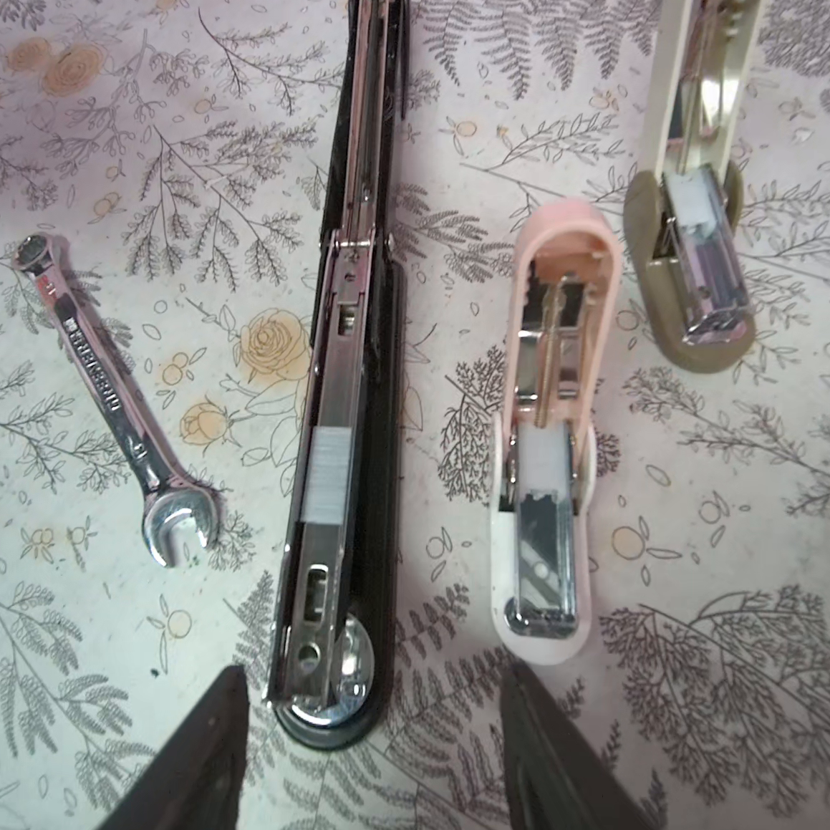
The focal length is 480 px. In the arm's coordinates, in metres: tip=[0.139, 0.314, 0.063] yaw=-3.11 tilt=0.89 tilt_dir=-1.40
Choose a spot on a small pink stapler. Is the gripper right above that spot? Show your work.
Small pink stapler: pixel (566, 258)
Going straight down, the gripper lands at: (398, 677)
Offset right in the picture ≈ 0.047 m
Offset up in the picture ≈ 0.080 m
Picture right, in the arm's axes = (cos(yaw), sin(yaw)) = (cos(-3.11), sin(-3.11)) = (-1.000, -0.032)
Picture up, in the arm's axes = (-sin(yaw), cos(yaw)) = (0.032, -1.000)
Move = offset right × picture right + offset up × picture up = 0.047 × (-1.000, -0.032) + 0.080 × (0.032, -1.000) = (-0.044, -0.082) m
Goal = tip + move = (0.139, 0.314) + (-0.044, -0.082) = (0.095, 0.232) m
Length of the move = √((-0.044)² + (-0.082)²) = 0.093 m
Lined up (within 0.02 m)? 0.093 ≥ 0.02, so no
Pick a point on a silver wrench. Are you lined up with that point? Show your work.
Silver wrench: pixel (180, 499)
Going straight down, the gripper lands at: (398, 677)
Offset right in the picture ≈ -0.074 m
Offset up in the picture ≈ 0.051 m
Picture right, in the arm's axes = (cos(yaw), sin(yaw)) = (cos(-3.11), sin(-3.11)) = (-1.000, -0.032)
Picture up, in the arm's axes = (-sin(yaw), cos(yaw)) = (0.032, -1.000)
Move = offset right × picture right + offset up × picture up = -0.074 × (-1.000, -0.032) + 0.051 × (0.032, -1.000) = (0.076, -0.049) m
Goal = tip + move = (0.139, 0.314) + (0.076, -0.049) = (0.215, 0.265) m
Length of the move = √(0.076² + (-0.049)²) = 0.090 m
Lined up (within 0.02 m)? 0.090 ≥ 0.02, so no
